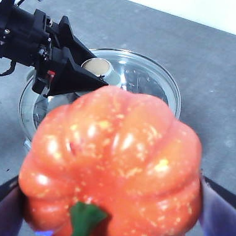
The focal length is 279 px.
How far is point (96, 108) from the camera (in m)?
0.10
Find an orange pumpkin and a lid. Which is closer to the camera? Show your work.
Orange pumpkin: at (112, 166), depth ≈ 9.7 cm
Lid: at (153, 81), depth ≈ 46.9 cm
Compare the depths: 9.7 < 46.9
Closer: orange pumpkin
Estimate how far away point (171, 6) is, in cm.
81.9
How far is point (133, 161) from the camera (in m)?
0.10
